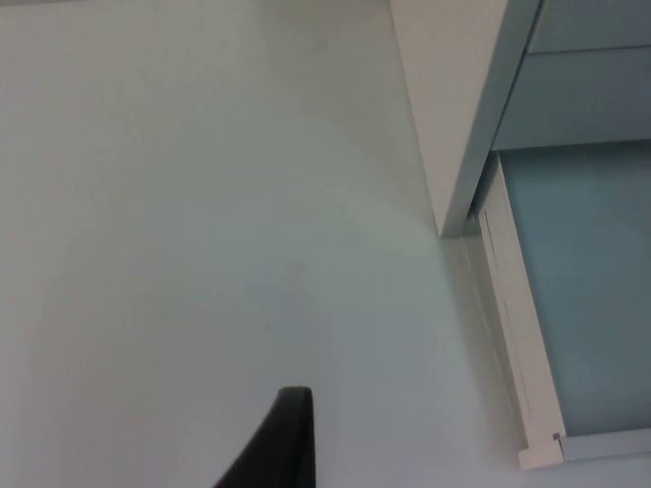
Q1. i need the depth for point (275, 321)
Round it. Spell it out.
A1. Forty-three centimetres

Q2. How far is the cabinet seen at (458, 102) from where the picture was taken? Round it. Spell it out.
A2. Thirty-seven centimetres

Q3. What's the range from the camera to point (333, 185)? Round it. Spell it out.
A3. Forty-eight centimetres

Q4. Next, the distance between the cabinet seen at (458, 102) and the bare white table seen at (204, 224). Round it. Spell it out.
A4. Twenty centimetres

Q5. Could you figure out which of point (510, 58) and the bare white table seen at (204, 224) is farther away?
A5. The bare white table seen at (204, 224)

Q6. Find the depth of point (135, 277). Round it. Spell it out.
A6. Forty-four centimetres

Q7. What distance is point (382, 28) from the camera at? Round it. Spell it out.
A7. Fifty-seven centimetres

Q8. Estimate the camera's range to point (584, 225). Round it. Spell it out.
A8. Forty-five centimetres

